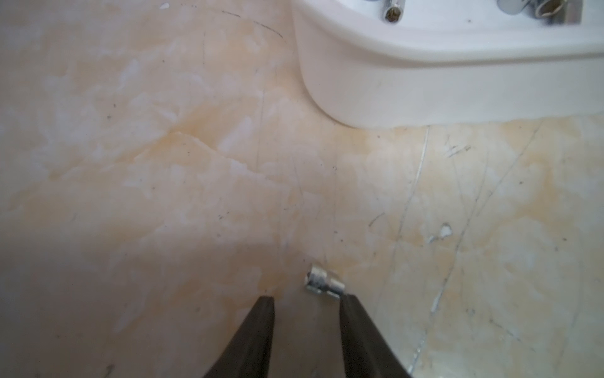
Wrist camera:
The depth of the spot at (229, 25) is 5.7 in.
The segment joining the spot at (160, 301) and the spot at (229, 25) has a length of 6.3 in.
Seen from the camera, the spot at (187, 68) lies at a depth of 5.3 in.
